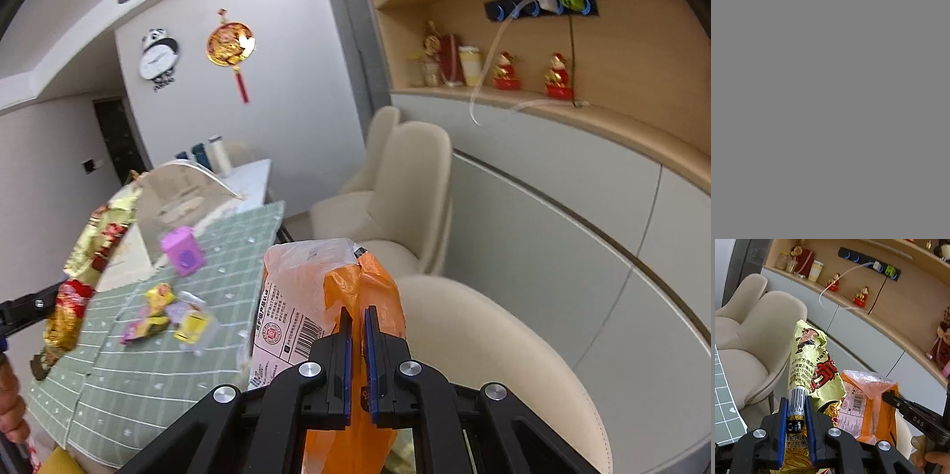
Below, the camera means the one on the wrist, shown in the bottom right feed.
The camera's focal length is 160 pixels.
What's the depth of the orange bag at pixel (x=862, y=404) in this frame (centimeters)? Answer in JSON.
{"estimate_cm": 29.1}

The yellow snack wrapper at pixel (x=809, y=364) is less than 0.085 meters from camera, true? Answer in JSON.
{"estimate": false}

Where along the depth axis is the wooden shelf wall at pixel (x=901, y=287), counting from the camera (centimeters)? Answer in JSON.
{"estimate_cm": 90.0}

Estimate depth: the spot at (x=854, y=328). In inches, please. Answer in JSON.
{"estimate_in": 32.5}

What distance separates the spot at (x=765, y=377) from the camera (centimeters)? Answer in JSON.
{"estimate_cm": 88.7}

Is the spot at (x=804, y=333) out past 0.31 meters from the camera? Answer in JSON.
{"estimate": false}

